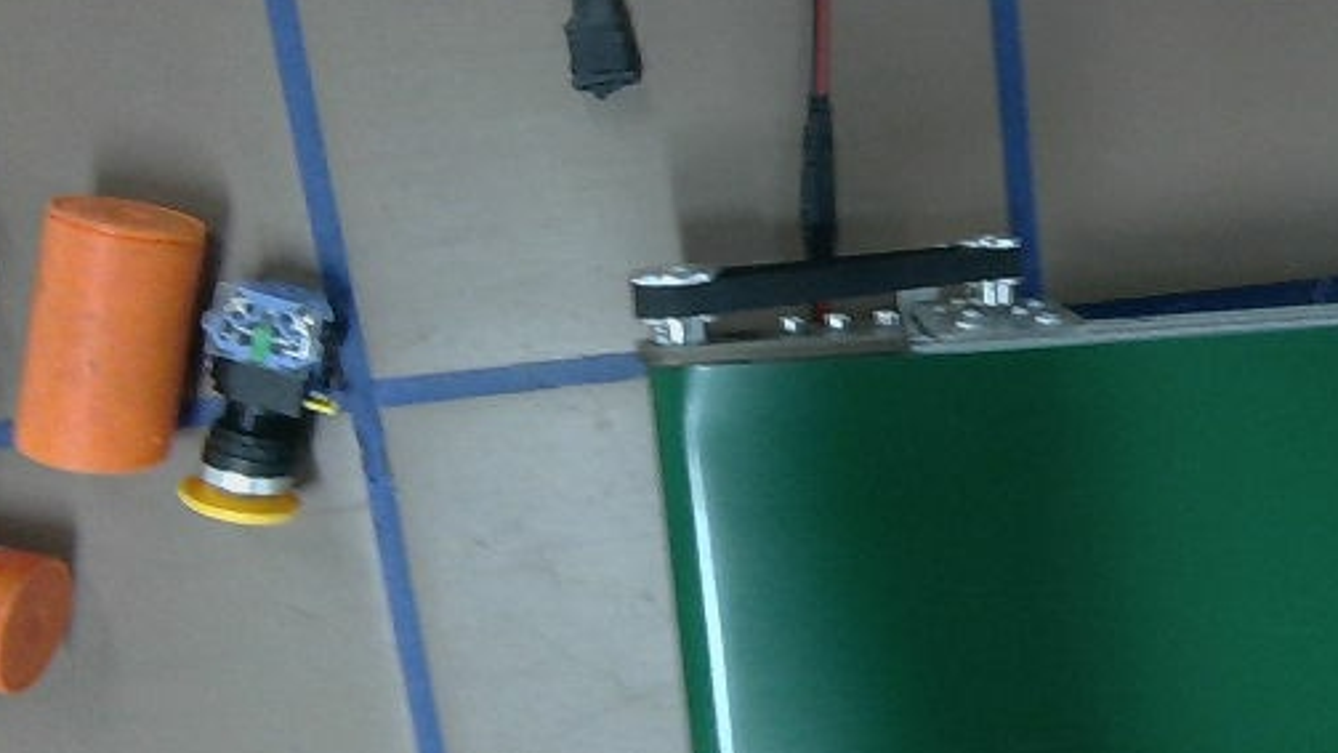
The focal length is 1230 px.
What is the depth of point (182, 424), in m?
0.433
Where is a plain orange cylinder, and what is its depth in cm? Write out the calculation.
Location: (121, 259)
Edges: (91, 471), (130, 199)
Apparent size = sqrt((130 - 91)**2 + (471 - 199)**2) = 275 px
True size ~ 8.8 cm
Depth = focal length * true size / apparent size = 1230 * 8.8 / 275 = 39.4 cm
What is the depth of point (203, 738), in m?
0.455
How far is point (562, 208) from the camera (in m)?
0.425
